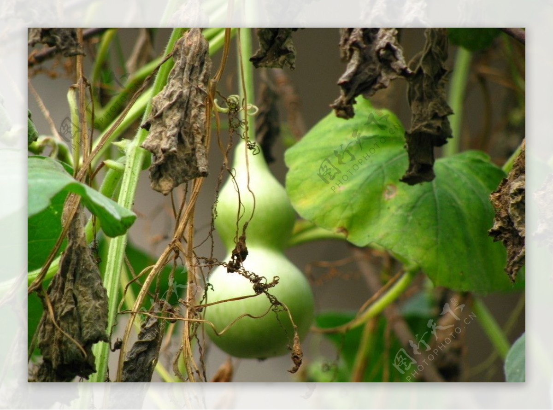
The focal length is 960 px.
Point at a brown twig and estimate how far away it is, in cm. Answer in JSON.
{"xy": [396, 318], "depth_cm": 109.7}
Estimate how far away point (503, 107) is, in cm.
115.6
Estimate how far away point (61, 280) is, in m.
0.74
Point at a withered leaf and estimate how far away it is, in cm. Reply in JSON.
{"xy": [73, 312], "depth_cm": 73.6}
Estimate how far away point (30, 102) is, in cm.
89.0
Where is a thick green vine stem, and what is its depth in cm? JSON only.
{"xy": [126, 202], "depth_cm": 76.0}
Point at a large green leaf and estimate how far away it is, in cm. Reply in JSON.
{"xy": [396, 204], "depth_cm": 88.0}
